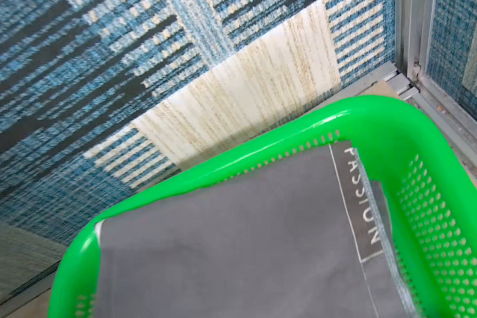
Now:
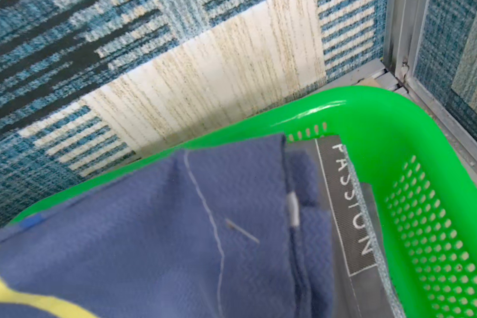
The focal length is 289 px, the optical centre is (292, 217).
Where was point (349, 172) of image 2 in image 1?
[360, 172]
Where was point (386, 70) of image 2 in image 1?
[398, 71]
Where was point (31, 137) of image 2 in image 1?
[92, 158]
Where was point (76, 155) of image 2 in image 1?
[127, 170]
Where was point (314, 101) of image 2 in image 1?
[326, 111]
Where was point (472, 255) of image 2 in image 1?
[468, 240]
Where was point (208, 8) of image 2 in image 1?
[232, 36]
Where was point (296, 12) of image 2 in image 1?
[310, 29]
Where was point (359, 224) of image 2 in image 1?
[369, 217]
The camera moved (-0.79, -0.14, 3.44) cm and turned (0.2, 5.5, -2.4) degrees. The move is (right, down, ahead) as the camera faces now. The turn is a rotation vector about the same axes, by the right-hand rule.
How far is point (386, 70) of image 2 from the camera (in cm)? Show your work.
In image 1: (398, 71)
Lens distortion: small, but non-square pixels can throw off triangulation
Depth ≈ 37.7 cm
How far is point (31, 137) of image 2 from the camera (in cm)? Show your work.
In image 1: (92, 158)
Lens distortion: small, but non-square pixels can throw off triangulation
Depth ≈ 28.9 cm
